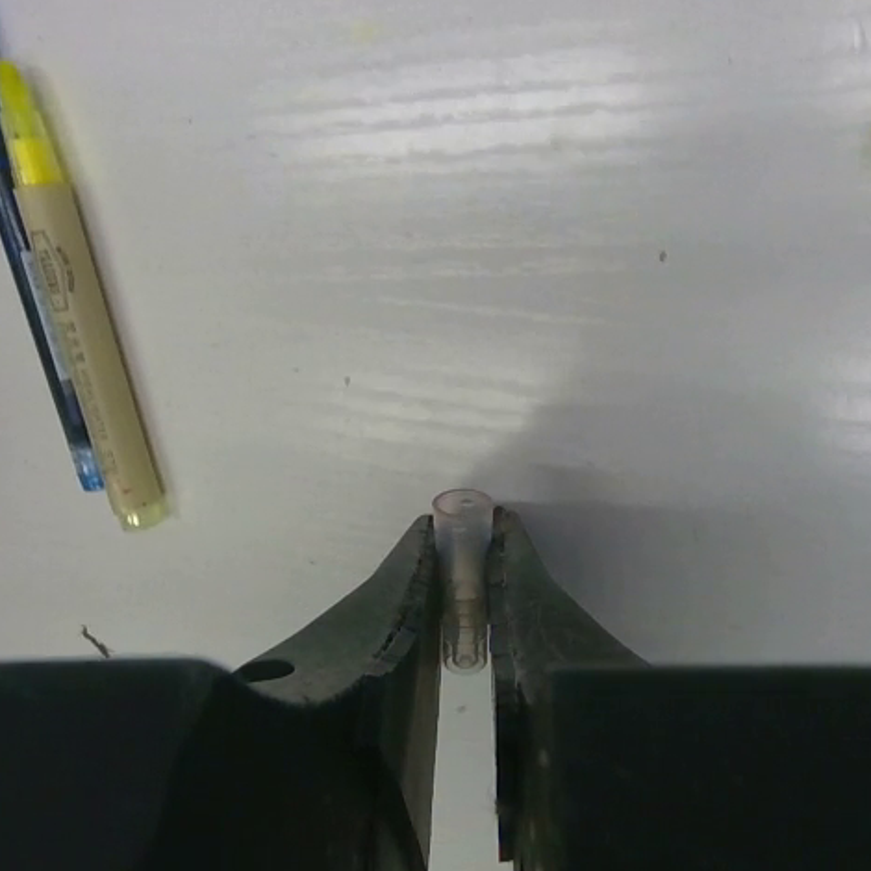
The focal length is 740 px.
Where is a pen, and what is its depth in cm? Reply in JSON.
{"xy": [49, 208], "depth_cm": 15.6}
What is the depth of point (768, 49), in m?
0.107
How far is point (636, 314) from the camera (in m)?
0.126
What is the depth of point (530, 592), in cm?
10.1
